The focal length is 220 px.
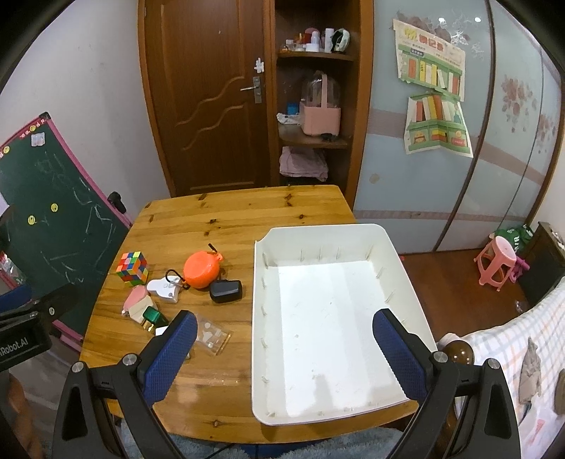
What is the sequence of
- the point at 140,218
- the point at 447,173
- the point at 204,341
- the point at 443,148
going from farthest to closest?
1. the point at 447,173
2. the point at 443,148
3. the point at 140,218
4. the point at 204,341

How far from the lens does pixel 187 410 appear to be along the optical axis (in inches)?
9.54

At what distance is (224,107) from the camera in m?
1.176

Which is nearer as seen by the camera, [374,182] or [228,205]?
[228,205]

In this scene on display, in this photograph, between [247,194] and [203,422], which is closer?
[203,422]

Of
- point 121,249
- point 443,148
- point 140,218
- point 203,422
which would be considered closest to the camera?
point 203,422

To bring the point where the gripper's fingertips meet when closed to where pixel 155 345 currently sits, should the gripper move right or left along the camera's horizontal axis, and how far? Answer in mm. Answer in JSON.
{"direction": "left", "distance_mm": 55}

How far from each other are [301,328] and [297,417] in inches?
5.86

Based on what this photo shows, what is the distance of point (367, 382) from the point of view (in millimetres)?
273

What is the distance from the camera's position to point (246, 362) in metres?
0.307

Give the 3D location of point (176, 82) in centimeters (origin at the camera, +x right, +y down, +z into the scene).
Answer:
(-71.9, -110.1, 98.2)

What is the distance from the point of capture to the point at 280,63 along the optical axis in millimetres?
966

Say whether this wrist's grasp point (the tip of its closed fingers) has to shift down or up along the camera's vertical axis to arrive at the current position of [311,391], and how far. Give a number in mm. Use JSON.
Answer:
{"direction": "down", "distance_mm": 171}

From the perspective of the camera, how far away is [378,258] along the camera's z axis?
0.411m

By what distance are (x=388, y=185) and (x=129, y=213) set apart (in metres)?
1.452

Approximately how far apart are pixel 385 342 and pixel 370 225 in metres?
0.329

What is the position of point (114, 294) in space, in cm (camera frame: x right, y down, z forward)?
(-39.9, 10.4, 38.5)

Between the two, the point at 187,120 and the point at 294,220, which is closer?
the point at 294,220

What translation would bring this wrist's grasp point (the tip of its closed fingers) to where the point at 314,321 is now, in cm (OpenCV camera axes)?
(4.8, 8.4, 22.4)

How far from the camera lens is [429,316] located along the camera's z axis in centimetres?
100.4

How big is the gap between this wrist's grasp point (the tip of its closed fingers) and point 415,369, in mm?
83

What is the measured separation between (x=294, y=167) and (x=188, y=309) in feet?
3.290

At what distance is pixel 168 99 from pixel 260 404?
166.1cm

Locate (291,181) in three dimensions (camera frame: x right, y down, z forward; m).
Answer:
(0.031, -0.389, 1.205)

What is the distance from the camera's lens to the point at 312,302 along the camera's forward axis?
1.248ft

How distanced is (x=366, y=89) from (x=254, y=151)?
0.968 m

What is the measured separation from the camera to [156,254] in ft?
1.550
